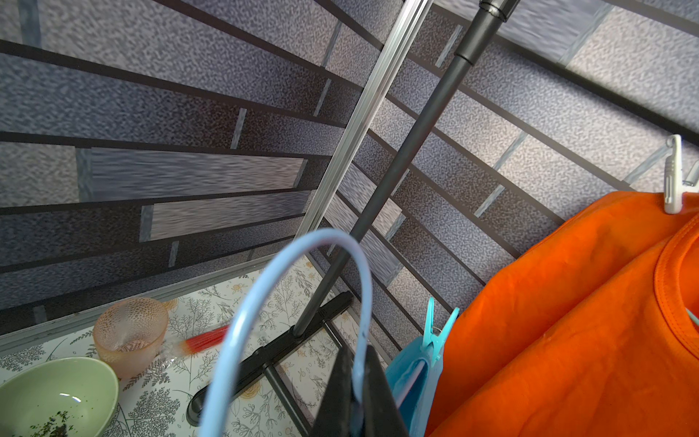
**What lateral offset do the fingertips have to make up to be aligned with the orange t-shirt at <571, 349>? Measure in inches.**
Roughly 9.4 inches right for the orange t-shirt at <571, 349>.

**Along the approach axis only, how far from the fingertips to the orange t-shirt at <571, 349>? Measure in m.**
About 0.116 meters, forward only.

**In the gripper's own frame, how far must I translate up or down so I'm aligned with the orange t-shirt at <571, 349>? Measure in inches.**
The up/down move of the end effector in its own frame that lines it up with the orange t-shirt at <571, 349> is 6.1 inches down.

